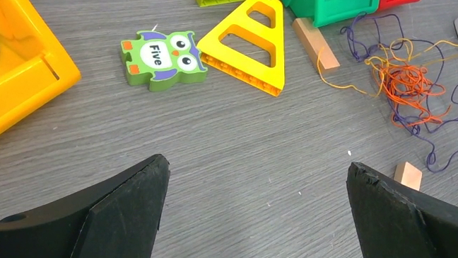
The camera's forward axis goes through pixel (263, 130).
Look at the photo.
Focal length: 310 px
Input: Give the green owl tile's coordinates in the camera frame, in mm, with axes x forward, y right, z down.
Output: (273, -92, -67)
